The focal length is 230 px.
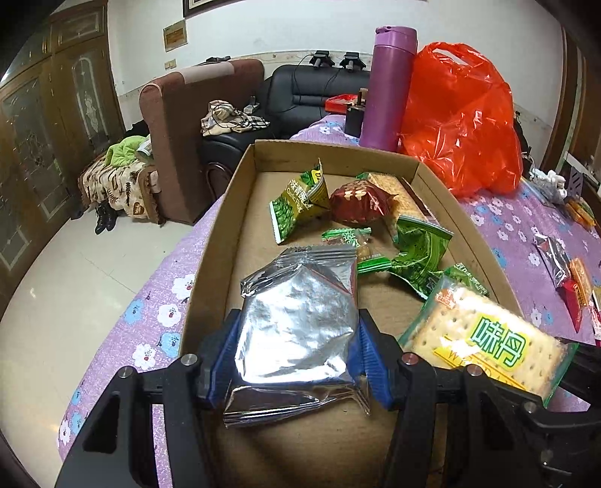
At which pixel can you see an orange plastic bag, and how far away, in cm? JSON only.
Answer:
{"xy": [462, 120], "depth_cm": 21.5}

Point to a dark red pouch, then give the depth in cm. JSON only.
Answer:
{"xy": [361, 203], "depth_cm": 17.4}

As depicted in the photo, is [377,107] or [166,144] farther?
[166,144]

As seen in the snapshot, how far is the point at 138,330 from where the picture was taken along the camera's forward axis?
0.421 feet

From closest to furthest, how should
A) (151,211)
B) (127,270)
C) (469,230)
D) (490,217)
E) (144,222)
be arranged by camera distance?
1. (469,230)
2. (490,217)
3. (127,270)
4. (151,211)
5. (144,222)

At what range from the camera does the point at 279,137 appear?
1.306 m

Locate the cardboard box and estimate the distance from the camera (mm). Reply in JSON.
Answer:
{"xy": [210, 270], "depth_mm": 131}

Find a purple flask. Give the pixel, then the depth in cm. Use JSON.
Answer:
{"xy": [391, 86], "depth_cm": 25.0}

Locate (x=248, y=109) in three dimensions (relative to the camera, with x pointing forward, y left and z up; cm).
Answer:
(127.0, 33.2, 93.4)

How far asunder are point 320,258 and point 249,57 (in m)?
1.974

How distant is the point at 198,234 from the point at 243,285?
0.345ft

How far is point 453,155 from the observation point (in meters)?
0.230

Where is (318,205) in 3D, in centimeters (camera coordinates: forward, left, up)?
(17.2, -1.4, 3.6)

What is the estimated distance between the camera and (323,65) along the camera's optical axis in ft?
3.867

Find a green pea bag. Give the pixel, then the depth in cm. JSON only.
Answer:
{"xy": [301, 203], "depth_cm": 16.7}

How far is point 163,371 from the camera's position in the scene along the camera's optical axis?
70 mm

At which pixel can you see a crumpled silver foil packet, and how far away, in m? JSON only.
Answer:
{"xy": [297, 330], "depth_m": 0.099}

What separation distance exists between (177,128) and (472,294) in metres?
1.257

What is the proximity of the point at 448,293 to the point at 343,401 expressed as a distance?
82 millimetres

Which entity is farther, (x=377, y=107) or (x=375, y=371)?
(x=377, y=107)

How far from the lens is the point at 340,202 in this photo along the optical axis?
0.599ft

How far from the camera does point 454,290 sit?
104 millimetres

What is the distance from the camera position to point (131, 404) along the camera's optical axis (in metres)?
0.046
